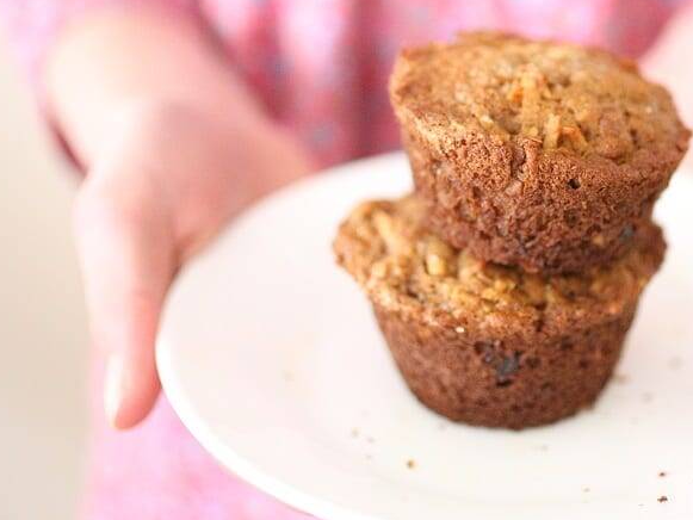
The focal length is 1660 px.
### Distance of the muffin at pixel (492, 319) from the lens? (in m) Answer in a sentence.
In this image, the depth of the muffin at pixel (492, 319) is roughly 0.365 m.

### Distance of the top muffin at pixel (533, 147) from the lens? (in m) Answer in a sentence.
In this image, the depth of the top muffin at pixel (533, 147) is roughly 0.351 m.

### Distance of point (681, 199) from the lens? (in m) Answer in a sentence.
In this image, the depth of point (681, 199) is roughly 0.432 m.

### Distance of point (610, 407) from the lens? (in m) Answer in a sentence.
In this image, the depth of point (610, 407) is roughly 0.385 m.

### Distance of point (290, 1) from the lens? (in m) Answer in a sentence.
In this image, the depth of point (290, 1) is roughly 0.474 m.

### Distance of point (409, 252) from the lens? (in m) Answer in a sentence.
In this image, the depth of point (409, 252) is roughly 0.378 m.

